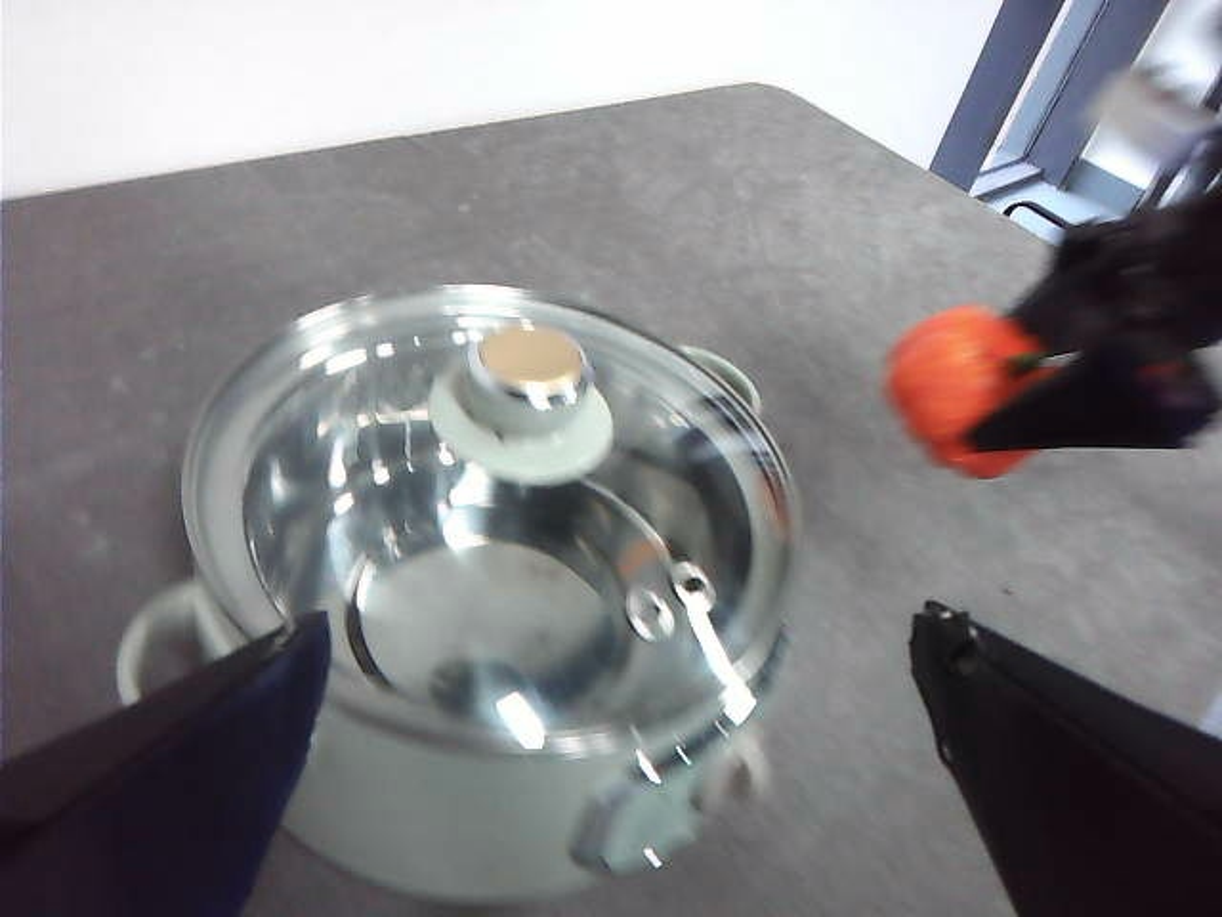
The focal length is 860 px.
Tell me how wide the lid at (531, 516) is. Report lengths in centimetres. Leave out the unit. 23.8
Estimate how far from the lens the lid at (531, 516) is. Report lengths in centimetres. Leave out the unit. 47.1
